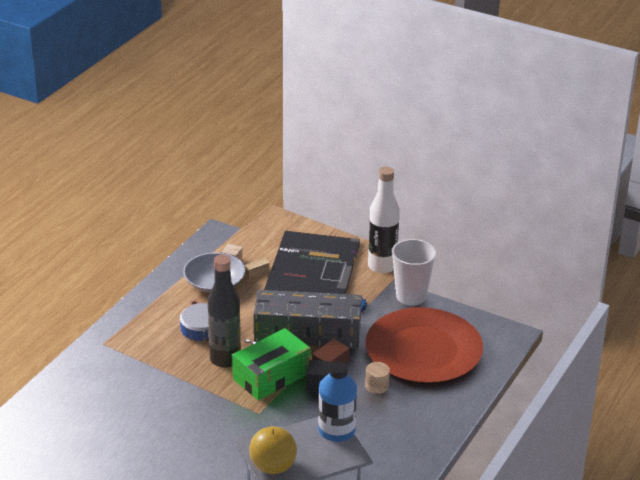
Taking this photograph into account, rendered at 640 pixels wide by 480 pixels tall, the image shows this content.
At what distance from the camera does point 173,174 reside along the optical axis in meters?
5.003

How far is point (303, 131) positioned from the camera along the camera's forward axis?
345.2 centimetres

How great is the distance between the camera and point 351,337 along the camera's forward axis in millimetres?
2897

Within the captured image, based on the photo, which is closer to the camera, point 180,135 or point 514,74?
point 514,74

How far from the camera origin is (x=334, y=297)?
2926 millimetres

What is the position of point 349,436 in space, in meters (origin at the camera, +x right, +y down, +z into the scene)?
(0.050, 0.334, 2.567)

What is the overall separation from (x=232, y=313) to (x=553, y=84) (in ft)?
2.694

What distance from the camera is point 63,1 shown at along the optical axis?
17.595 feet

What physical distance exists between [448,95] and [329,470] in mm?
1010

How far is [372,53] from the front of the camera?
3244 millimetres

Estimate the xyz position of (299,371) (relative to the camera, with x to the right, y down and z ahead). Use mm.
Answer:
(-38, 246, 2824)

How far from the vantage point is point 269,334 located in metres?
2.906

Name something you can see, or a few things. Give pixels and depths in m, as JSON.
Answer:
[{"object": "box", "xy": [309, 316], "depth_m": 2.876}, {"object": "cylinder", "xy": [377, 377], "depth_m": 2.783}]

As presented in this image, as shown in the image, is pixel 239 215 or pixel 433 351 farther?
pixel 239 215

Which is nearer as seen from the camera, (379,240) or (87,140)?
(379,240)

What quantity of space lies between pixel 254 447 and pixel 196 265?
2.309 ft

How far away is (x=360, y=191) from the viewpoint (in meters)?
3.458

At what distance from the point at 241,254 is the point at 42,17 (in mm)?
2413
